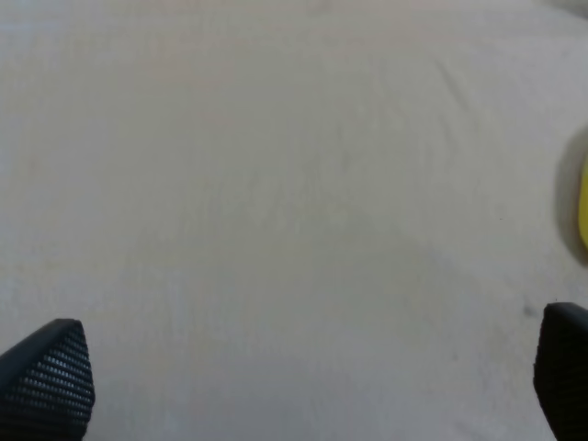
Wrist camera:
Input: What depth does the camera see the spot at (140, 280) at?
Output: 0.401 m
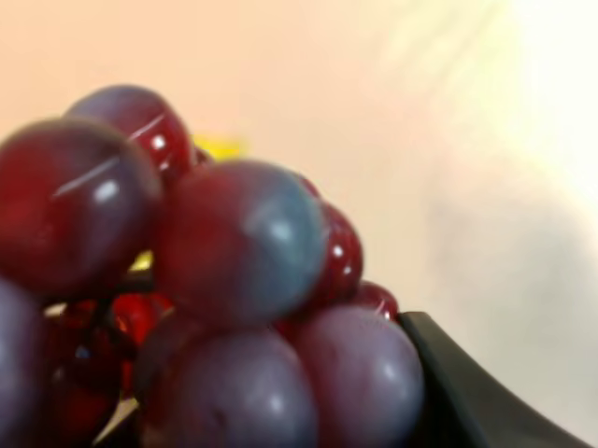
Input: What depth does the camera see the spot at (340, 56) at?
Output: 0.372 m
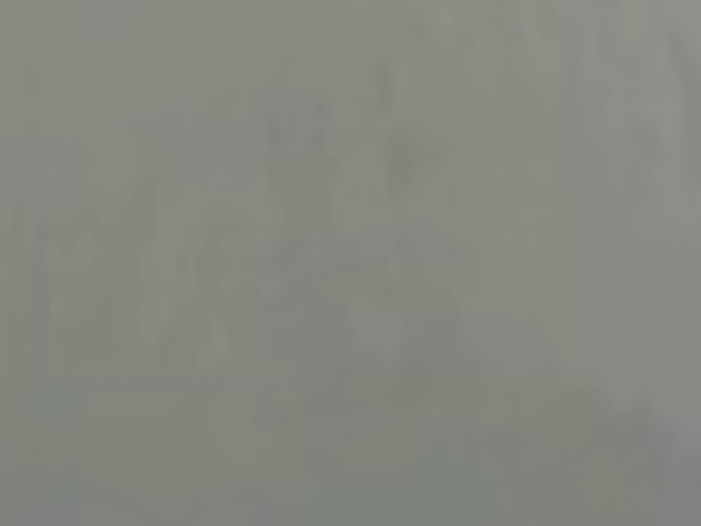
Input: What depth does the camera see the spot at (234, 344) at?
Output: 0.429 m
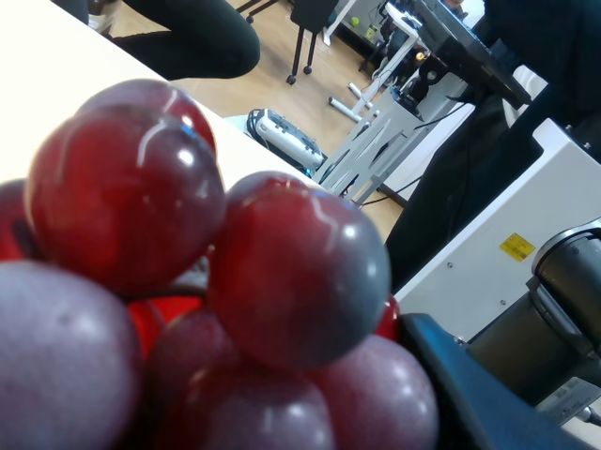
Input: What depth does the camera see the spot at (64, 419) at?
Output: 0.061 m
